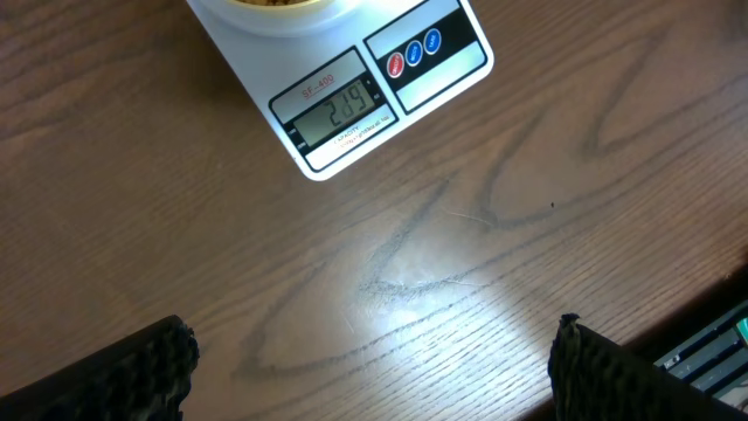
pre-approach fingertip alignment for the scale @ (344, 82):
21 mm to the left; 39 mm up
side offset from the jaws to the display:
21 mm to the left
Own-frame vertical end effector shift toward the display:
up
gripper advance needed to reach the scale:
185 mm
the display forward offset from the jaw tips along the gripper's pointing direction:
182 mm
